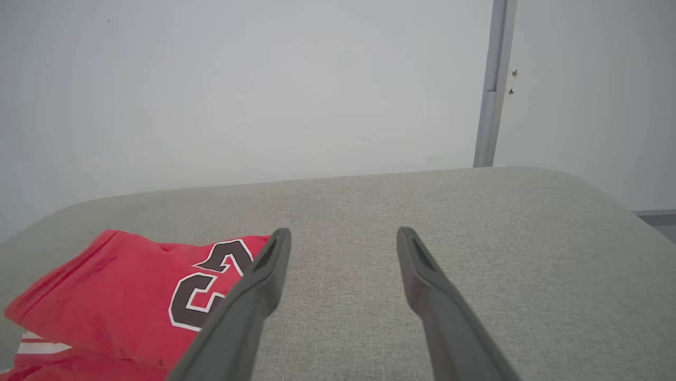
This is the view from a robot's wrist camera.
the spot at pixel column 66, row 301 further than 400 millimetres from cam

No

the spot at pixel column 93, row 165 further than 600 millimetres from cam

Yes

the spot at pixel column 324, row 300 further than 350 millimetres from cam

No

